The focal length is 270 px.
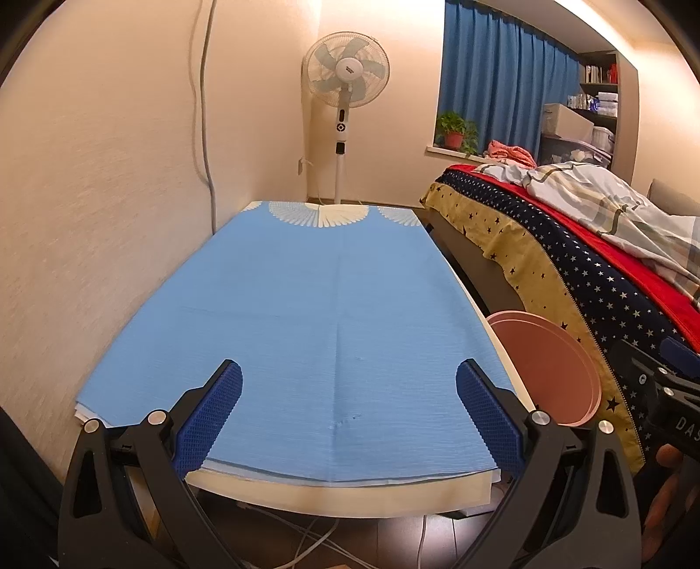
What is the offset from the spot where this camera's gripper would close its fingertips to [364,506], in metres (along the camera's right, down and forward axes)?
(0.010, 0.130, 0.021)

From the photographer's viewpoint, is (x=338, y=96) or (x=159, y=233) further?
(x=338, y=96)

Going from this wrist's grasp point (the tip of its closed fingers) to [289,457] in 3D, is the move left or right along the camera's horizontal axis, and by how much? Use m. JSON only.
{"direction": "left", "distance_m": 0.049}

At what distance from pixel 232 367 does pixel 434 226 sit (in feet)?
4.216

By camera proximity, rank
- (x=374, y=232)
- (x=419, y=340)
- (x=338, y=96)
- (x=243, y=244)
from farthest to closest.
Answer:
(x=338, y=96) → (x=374, y=232) → (x=243, y=244) → (x=419, y=340)

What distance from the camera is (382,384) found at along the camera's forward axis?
0.250m

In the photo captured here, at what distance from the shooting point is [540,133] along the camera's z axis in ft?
5.950

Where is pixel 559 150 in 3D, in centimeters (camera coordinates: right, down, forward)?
(191.1, -123.7, 167.3)

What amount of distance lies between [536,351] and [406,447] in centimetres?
39.5

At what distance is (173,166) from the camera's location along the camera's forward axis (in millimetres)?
329

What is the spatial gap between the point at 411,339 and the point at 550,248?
1.339 ft

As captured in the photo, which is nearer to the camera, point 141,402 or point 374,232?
point 141,402

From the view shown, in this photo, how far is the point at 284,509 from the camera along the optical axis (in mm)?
144

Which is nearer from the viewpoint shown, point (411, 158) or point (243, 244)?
point (243, 244)

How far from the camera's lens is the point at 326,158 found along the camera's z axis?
1559mm

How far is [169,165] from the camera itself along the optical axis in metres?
0.316

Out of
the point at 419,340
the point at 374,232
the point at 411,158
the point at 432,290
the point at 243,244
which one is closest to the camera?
the point at 419,340

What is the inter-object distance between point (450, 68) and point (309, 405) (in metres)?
2.599

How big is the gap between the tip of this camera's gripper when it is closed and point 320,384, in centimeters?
13.4

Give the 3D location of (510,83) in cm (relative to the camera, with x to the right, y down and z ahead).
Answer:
(146.8, -186.0, 162.0)

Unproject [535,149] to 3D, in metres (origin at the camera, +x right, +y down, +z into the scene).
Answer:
(1.799, -1.329, 1.916)

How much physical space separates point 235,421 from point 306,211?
0.566 m

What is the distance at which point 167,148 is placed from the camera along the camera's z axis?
298mm

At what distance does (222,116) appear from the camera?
43.6 centimetres

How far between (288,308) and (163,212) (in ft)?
0.818

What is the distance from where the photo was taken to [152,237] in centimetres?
30.9

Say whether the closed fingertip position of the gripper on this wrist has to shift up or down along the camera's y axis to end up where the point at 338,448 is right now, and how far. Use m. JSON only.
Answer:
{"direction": "down", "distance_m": 0.097}
